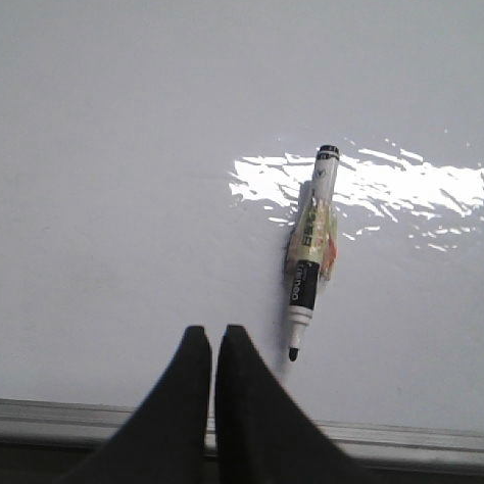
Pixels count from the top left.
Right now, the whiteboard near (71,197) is 9.4 inches from the gripper tips.
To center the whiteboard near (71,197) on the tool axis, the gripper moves 3.6 inches left and 1.2 inches down.
